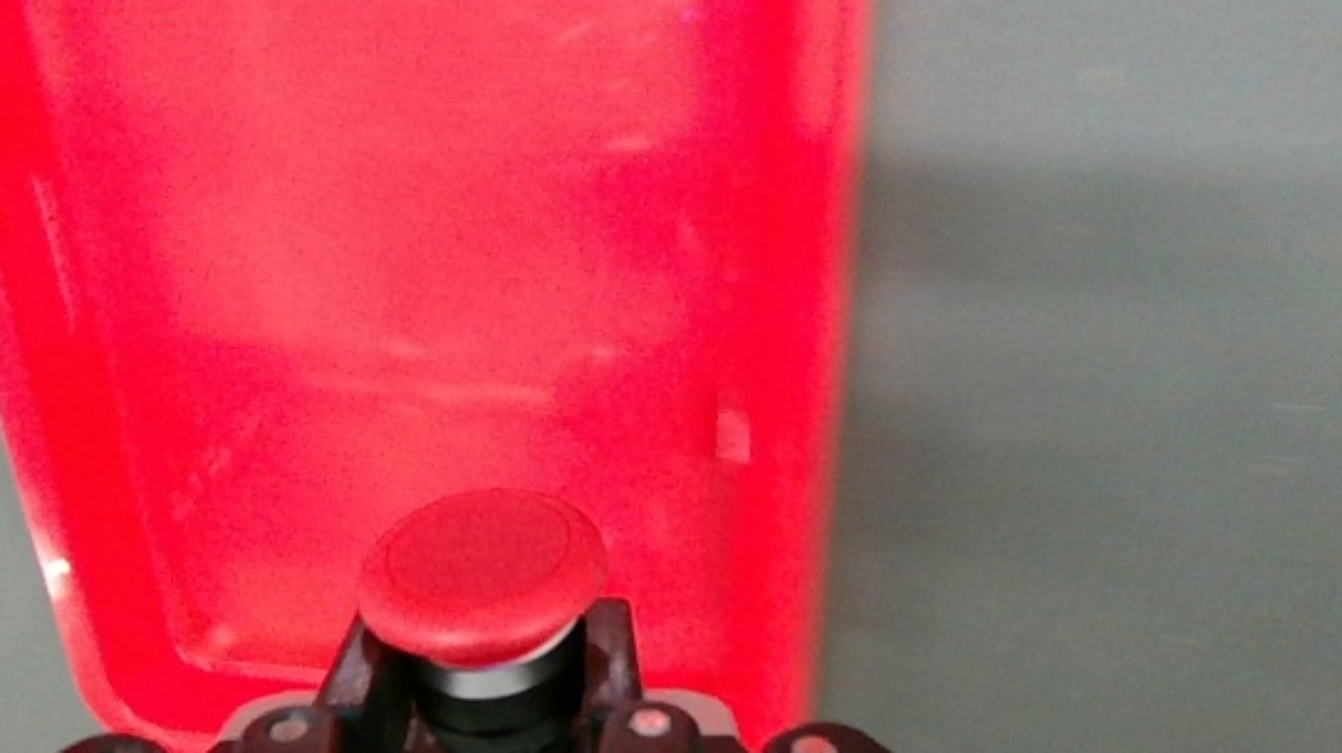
Sliding the red button near <481, 575> over to the red tray near <387, 100> would move it in the image in this vertical direction: up.
Pushing the red button near <481, 575> to the red tray near <387, 100> moves it, in depth from the camera, farther
